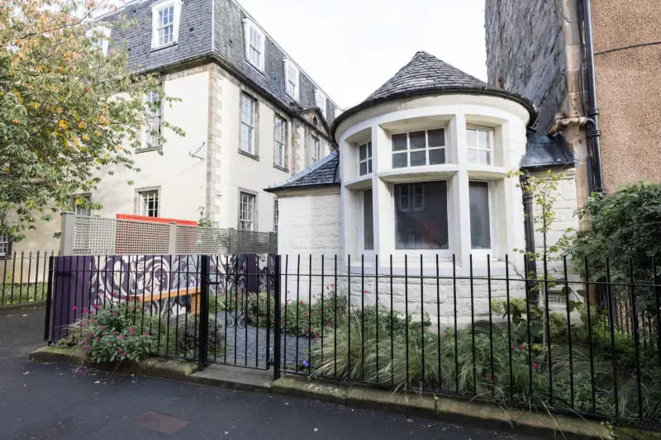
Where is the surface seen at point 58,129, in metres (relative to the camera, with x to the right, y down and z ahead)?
(-6.37, -2.13, 8.10)

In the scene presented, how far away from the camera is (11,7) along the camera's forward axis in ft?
24.8

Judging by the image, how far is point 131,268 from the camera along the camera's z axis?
255 inches

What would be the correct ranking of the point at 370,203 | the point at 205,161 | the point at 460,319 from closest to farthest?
1. the point at 460,319
2. the point at 370,203
3. the point at 205,161

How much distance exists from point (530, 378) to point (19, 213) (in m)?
12.3

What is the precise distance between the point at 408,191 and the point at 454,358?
3.34 meters

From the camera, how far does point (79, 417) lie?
326 cm

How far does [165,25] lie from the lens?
12773 mm

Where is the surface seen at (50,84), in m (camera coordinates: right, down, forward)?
(-6.11, -2.96, 7.56)

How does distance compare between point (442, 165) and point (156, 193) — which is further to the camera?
point (156, 193)

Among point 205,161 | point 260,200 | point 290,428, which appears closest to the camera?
point 290,428

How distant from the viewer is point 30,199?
27.4 ft

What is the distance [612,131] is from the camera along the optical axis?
19.9 ft

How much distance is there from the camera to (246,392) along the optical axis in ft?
12.4

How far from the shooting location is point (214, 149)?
1145cm

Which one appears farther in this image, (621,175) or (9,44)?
(9,44)

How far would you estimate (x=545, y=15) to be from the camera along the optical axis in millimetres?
7449

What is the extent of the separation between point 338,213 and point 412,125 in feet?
7.78

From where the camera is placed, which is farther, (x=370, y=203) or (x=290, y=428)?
(x=370, y=203)

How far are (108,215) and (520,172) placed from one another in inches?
522

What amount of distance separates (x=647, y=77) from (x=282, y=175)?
11.9m

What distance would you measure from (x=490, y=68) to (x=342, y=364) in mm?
14918

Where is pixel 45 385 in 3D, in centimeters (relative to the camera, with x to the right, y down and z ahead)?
(-328, 192, 399)
